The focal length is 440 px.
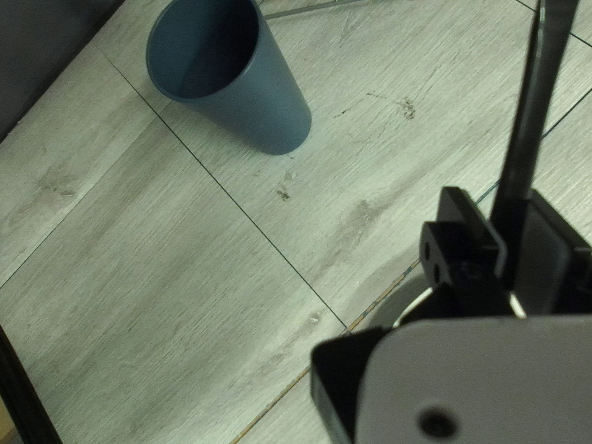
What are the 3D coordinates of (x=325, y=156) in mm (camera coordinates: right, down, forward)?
(28, -62, 414)

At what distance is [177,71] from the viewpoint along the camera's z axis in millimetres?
340

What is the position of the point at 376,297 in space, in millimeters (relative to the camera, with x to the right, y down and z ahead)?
(68, 63, 373)

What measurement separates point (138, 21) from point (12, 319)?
369 millimetres

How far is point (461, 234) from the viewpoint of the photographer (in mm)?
131

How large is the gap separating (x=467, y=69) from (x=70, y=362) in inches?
18.94

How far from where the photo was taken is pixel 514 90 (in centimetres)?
36.6

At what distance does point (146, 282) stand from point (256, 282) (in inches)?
4.79

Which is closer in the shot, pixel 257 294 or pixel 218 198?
pixel 257 294

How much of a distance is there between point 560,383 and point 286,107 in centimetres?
31.7

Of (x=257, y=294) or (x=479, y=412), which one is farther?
(x=257, y=294)

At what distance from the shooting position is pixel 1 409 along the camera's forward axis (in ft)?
1.60

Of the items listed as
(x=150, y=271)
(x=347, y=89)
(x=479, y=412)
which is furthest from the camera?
(x=150, y=271)

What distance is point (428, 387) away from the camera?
69mm

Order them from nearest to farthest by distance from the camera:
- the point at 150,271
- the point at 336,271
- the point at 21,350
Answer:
the point at 336,271
the point at 150,271
the point at 21,350

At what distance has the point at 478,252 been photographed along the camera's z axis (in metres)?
0.12

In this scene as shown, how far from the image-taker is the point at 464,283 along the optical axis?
0.11 metres

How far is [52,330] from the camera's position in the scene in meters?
0.48

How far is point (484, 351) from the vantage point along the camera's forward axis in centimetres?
7.4

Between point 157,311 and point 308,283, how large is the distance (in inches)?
6.24

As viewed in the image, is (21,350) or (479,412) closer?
(479,412)

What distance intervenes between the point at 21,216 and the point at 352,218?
0.40 metres

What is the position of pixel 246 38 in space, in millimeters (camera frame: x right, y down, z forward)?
(-40, -148, 360)
